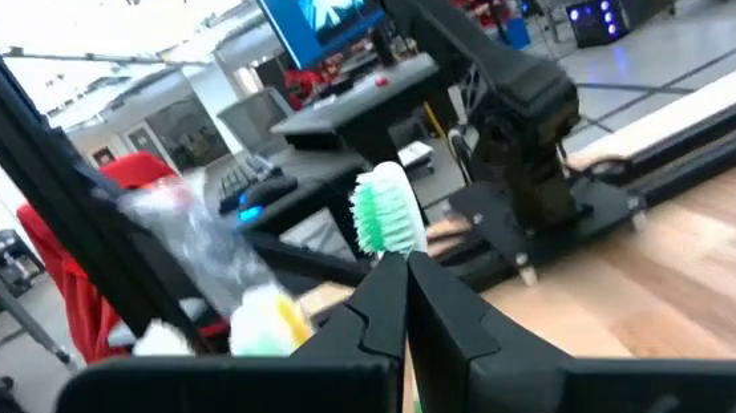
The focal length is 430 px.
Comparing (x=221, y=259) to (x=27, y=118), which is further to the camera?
(x=27, y=118)

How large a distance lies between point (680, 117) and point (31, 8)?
4540mm

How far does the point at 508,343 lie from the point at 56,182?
0.368 meters

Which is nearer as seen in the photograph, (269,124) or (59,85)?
(269,124)

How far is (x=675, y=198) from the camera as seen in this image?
15.21 inches

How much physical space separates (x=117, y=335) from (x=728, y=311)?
1032 mm

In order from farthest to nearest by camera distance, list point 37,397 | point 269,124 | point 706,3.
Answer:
point 706,3 → point 37,397 → point 269,124

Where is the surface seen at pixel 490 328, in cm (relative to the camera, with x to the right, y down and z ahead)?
(1.9, 1.9, 6.6)

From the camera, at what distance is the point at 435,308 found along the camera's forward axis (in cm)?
7.5

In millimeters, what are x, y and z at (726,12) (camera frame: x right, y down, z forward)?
(2912, -1578, 3451)

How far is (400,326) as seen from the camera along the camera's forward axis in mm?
68

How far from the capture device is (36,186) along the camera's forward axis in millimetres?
320

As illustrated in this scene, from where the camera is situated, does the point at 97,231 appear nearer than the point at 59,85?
Yes

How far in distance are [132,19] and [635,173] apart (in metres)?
4.911

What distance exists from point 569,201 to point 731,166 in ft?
0.493

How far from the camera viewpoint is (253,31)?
4554 millimetres

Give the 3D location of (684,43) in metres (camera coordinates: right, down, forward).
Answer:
(2.466, -1.272, 3.302)

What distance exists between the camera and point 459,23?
37.0 cm

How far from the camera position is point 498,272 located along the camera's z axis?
39.1 cm

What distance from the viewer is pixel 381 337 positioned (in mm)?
64

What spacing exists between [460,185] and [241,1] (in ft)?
10.515

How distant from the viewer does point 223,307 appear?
14.0 centimetres

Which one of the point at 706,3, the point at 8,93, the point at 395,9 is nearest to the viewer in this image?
the point at 8,93
